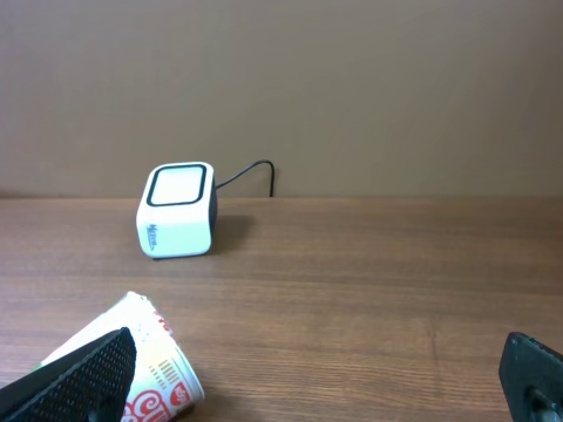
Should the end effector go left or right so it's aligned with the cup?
left
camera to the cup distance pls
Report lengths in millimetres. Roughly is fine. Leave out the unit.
241
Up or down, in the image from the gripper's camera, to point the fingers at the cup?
down
